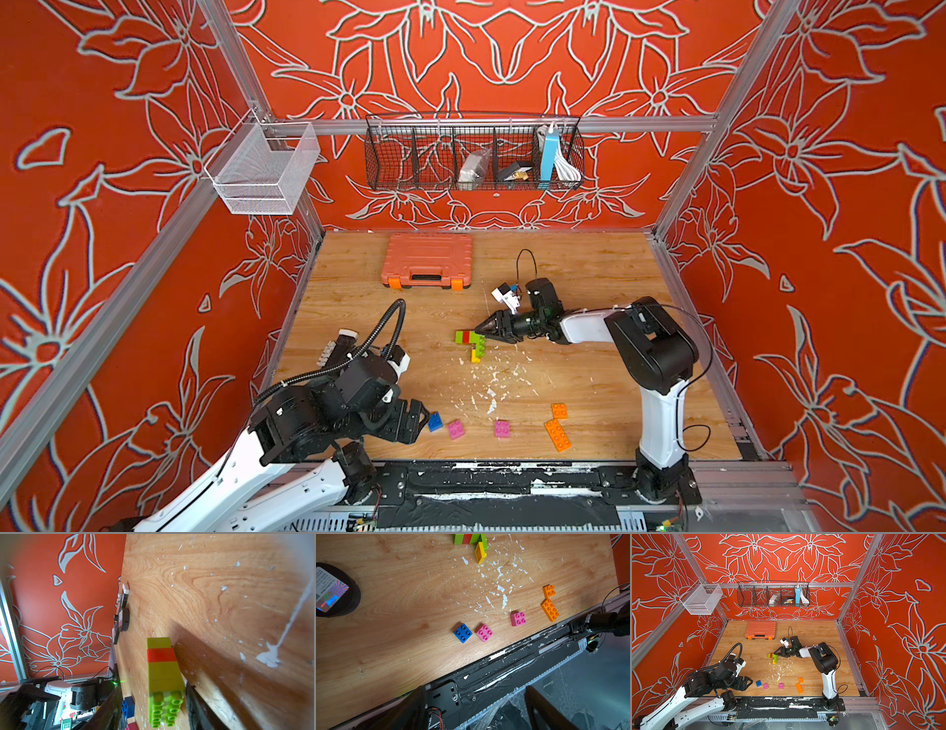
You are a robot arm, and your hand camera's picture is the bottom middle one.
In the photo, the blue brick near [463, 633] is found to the left of the gripper.
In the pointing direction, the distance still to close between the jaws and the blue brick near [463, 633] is 16 centimetres.
